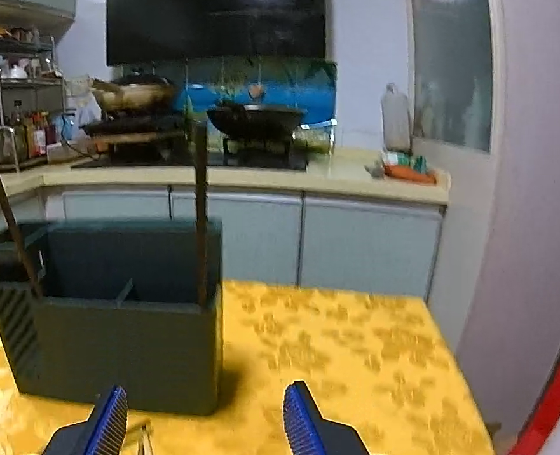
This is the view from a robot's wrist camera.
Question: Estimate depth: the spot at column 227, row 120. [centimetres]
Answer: That's 116.5 cm.

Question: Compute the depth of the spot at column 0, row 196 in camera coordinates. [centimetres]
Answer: It's roughly 23.7 cm from the lens.

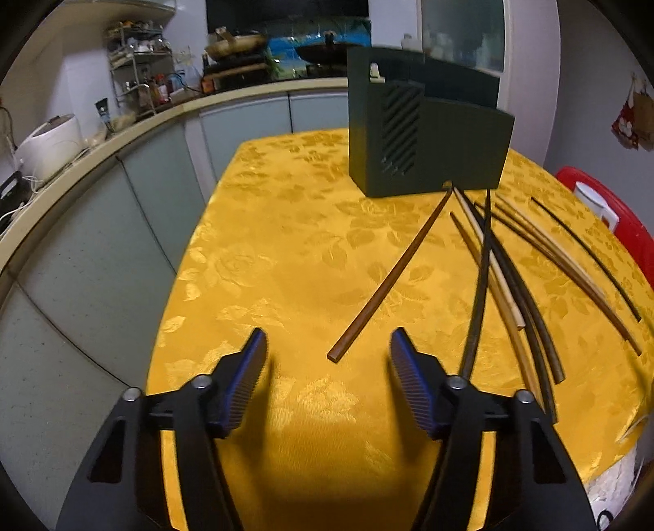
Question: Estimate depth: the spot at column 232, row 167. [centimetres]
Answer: That's 36.3 cm.

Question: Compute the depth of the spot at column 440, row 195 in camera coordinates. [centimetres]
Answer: It's roughly 26.9 cm from the lens.

